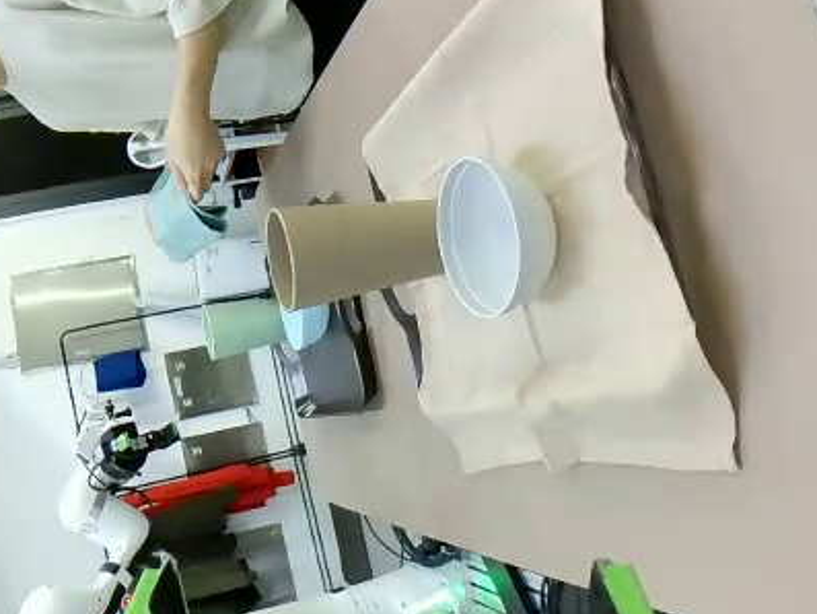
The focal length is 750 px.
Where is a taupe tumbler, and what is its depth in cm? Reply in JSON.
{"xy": [332, 252], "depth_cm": 57.2}
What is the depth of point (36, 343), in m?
4.285
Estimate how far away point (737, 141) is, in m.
0.345
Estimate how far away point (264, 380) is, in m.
4.769
